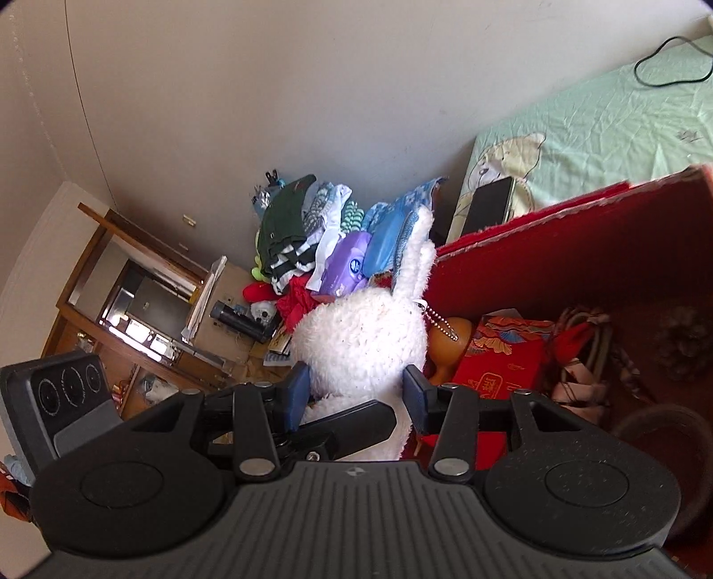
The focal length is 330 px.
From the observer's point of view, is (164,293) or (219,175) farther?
(164,293)

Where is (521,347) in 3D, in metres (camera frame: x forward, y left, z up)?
(0.238, -0.129, -0.046)

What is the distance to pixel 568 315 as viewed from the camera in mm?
212

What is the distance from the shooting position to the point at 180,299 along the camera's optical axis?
3623 mm

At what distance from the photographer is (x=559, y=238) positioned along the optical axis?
177 millimetres

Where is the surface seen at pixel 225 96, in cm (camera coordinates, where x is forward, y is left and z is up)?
(72.8, 35.1, 51.2)

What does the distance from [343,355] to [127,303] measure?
4.353 meters

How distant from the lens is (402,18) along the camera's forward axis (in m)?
0.418

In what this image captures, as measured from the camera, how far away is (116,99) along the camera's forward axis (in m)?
0.834

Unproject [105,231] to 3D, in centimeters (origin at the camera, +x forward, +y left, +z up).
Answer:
(206.4, 200.9, 46.1)

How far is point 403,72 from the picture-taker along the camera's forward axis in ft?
1.727

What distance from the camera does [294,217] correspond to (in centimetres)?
73.1

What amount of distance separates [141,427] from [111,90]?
4.418 ft

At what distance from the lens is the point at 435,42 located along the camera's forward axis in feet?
1.449

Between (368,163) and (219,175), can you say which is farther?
(219,175)

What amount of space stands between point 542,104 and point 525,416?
0.577 meters

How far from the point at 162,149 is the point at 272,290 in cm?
75.1

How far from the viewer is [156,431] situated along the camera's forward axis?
0.067 m

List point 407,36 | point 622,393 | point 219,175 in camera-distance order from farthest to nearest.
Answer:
point 219,175
point 407,36
point 622,393

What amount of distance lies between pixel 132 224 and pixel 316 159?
84.13 inches

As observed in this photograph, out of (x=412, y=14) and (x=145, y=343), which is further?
(x=145, y=343)

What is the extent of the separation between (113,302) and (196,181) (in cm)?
321.8

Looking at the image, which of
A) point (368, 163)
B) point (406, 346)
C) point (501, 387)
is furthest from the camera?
point (368, 163)
